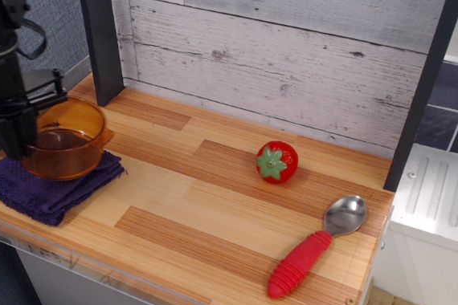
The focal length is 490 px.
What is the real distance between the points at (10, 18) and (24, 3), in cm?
2.9
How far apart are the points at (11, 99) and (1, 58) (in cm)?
3.6
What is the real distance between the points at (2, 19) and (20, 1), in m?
0.021
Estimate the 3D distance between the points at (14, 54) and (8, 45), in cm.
1.2
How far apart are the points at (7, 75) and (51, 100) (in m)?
0.052
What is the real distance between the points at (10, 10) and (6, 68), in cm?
4.8
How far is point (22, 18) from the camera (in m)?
0.362
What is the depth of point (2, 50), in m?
0.350
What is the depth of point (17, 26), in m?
0.353
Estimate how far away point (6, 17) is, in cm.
34.6
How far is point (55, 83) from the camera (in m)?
0.418
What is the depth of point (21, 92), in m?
0.391
